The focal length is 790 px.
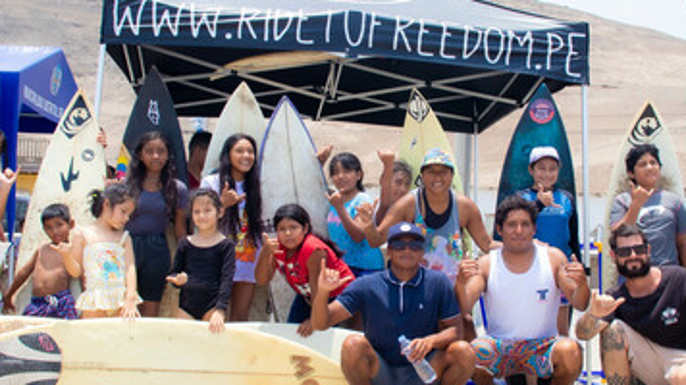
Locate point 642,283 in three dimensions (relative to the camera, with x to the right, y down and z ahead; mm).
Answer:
(1298, 397, 3374)

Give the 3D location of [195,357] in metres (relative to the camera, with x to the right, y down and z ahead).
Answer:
(-0.69, 0.77, 3.74)

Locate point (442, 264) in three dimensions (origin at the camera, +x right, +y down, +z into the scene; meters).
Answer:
(0.52, 0.38, 4.11)

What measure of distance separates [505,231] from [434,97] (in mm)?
3798

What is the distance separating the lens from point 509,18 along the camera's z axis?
5.35 meters

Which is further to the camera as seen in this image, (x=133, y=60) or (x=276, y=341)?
(x=133, y=60)

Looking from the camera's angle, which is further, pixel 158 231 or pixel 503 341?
pixel 158 231

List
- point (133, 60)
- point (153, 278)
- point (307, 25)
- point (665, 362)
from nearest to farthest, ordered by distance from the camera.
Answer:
point (665, 362)
point (153, 278)
point (307, 25)
point (133, 60)

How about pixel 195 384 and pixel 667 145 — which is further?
pixel 667 145

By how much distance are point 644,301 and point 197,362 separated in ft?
6.69

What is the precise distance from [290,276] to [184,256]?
0.52 meters

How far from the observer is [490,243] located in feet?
13.0

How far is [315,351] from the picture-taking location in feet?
12.5

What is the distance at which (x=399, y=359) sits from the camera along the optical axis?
3503 millimetres

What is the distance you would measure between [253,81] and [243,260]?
3.02 metres

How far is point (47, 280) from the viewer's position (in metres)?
4.20

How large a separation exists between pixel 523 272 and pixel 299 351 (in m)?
1.12

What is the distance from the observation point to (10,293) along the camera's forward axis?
444 cm

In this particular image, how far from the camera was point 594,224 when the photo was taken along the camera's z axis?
16.9m

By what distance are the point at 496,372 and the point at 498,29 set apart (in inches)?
95.1

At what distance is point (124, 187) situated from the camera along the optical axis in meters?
3.93

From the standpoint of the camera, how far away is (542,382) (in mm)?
3617

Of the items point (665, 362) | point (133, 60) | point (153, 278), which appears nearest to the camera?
point (665, 362)
